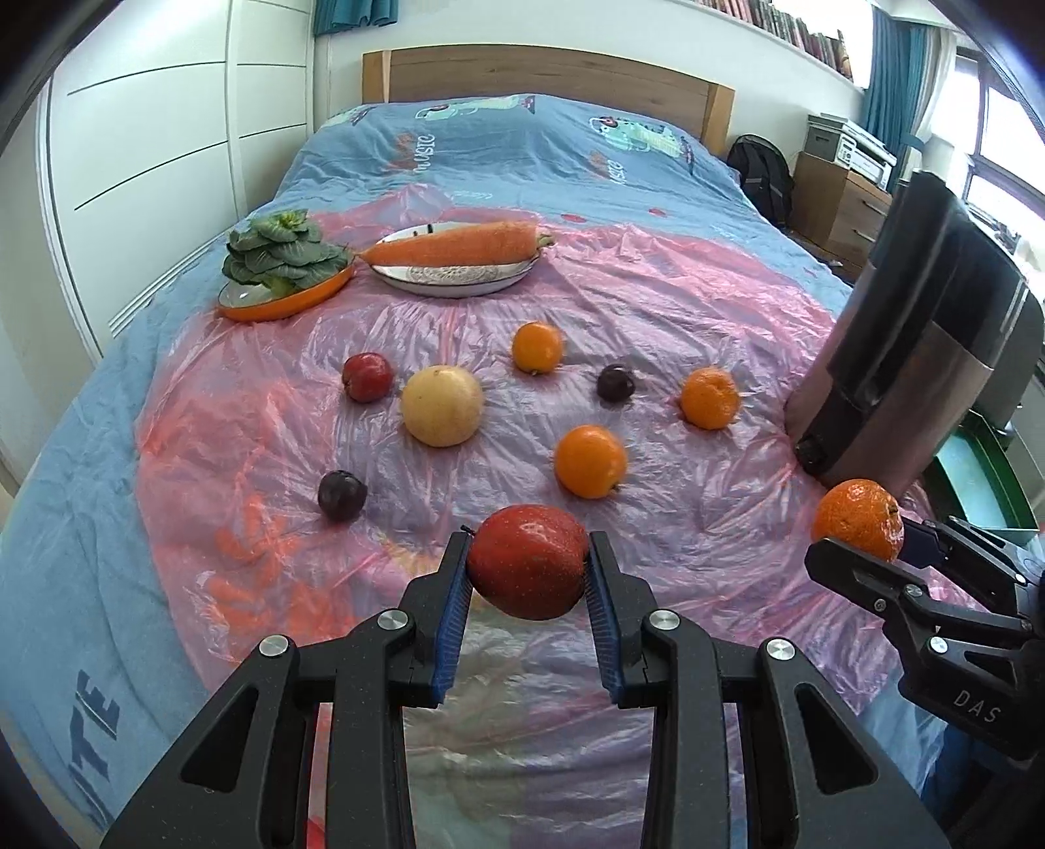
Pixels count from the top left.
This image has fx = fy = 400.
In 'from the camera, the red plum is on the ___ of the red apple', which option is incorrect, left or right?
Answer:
right
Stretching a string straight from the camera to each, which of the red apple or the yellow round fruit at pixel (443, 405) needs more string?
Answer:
the yellow round fruit
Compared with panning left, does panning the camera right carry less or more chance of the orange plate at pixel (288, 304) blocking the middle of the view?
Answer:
less
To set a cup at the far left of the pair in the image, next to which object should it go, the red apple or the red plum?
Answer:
the red plum
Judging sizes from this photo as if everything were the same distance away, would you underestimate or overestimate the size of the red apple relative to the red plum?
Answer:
overestimate
